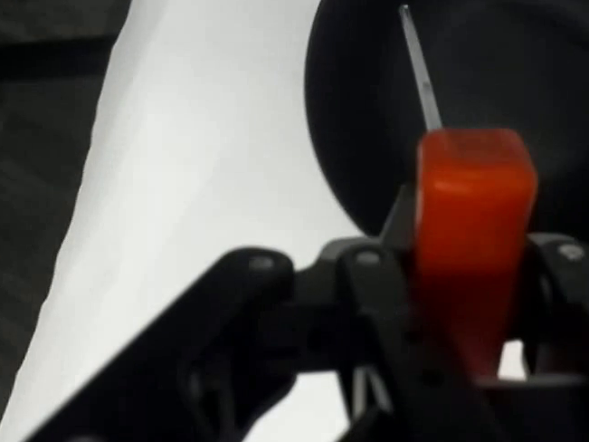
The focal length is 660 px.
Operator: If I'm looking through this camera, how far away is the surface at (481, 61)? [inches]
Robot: 13.0
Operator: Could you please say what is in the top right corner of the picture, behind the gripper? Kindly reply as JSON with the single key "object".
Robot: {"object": "round black dish, like a bowl or pan"}
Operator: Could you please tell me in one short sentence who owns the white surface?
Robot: I'm sorry, but I can't tell who owns it from the photo.
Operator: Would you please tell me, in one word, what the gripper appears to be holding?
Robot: Screwdriver
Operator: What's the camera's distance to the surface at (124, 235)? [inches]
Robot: 17.6
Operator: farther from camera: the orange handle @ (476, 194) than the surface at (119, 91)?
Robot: no
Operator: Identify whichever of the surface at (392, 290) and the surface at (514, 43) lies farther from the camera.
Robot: surface at (514, 43)
